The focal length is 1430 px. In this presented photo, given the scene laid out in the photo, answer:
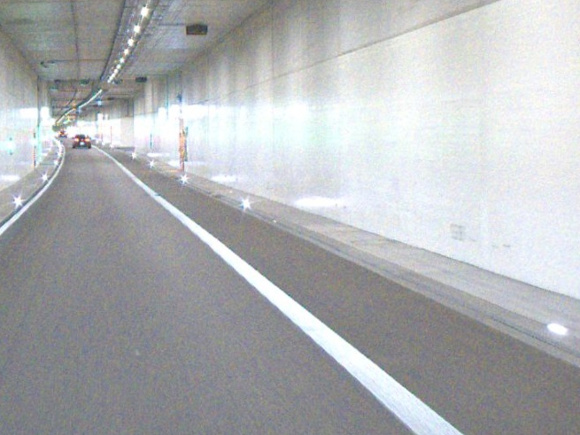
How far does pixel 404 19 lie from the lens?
21.9 m

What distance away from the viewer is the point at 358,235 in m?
24.4

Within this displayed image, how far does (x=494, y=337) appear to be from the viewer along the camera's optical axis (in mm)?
12172

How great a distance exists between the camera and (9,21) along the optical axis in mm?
41059

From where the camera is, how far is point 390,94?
22.8m

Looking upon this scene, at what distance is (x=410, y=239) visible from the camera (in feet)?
71.1

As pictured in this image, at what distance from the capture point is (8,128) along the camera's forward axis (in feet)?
151

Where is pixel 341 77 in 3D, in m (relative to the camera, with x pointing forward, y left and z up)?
(27.17, -0.96, 2.52)

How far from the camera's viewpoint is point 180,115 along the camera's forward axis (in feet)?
234

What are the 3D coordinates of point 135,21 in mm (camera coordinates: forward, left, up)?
(42286, 4587, 5567)

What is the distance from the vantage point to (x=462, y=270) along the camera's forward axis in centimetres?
1772

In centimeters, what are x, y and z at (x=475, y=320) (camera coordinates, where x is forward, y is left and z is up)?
(1328, -166, -88)
